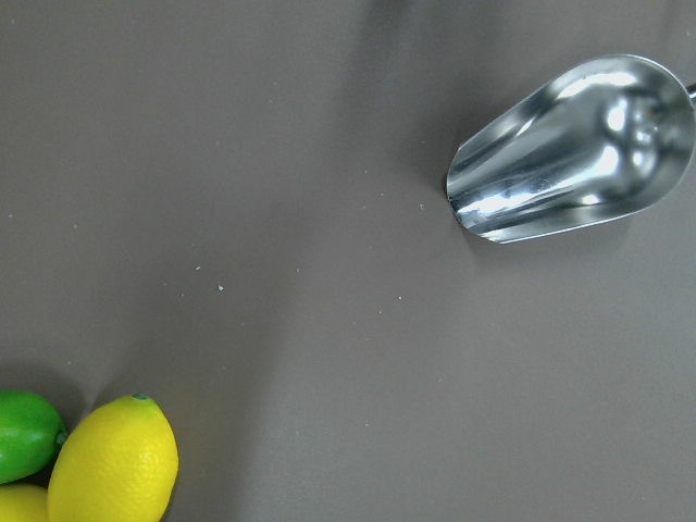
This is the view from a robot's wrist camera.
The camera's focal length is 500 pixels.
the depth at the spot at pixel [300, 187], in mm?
336 millimetres
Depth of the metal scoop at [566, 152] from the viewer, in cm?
31.8 centimetres
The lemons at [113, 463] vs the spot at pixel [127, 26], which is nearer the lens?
The lemons at [113, 463]
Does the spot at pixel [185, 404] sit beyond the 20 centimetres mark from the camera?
Yes
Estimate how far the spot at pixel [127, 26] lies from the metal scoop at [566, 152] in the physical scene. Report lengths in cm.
29.6 centimetres
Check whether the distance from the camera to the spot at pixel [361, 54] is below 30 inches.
Yes
